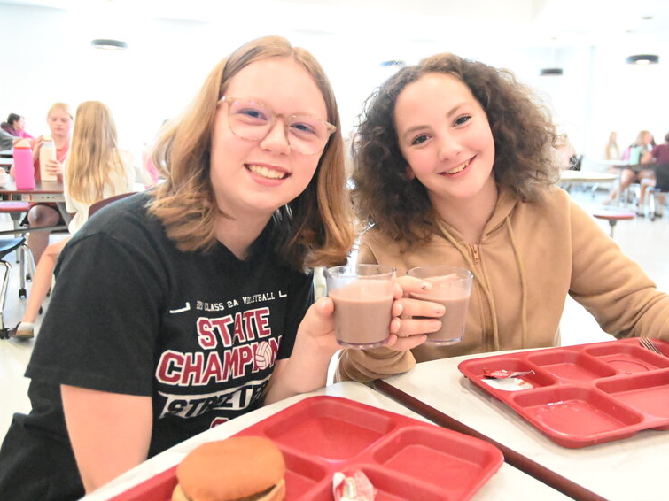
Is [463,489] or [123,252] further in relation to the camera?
[123,252]

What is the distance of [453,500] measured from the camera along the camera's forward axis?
819 mm

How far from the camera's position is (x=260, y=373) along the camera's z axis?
4.59 feet

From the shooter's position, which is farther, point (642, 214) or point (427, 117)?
point (642, 214)

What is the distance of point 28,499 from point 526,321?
56.7 inches

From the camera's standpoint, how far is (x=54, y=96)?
11583mm

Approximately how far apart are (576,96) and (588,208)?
639 centimetres

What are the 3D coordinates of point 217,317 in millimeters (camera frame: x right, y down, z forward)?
(-274, 157, 1281)

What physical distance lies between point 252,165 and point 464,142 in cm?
73

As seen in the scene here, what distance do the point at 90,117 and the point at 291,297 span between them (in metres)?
3.41

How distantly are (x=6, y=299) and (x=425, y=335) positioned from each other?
15.7 ft

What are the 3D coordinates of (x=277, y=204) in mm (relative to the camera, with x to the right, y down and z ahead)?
(-135, -109, 1299)

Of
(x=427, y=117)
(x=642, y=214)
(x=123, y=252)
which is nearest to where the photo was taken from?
(x=123, y=252)

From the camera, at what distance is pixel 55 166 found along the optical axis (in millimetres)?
4958

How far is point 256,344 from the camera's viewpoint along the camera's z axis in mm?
1363

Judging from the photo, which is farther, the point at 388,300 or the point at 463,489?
the point at 388,300

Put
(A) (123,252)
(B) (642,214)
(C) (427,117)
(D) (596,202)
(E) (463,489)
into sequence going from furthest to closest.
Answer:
(D) (596,202) > (B) (642,214) > (C) (427,117) > (A) (123,252) > (E) (463,489)

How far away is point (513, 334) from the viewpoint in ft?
5.74

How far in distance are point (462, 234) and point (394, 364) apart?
669 mm

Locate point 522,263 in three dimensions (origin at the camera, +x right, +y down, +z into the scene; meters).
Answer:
(0.61, 0.04, 1.75)

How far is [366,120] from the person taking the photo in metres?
1.91

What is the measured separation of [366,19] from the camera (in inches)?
465

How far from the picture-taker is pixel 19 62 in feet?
37.1
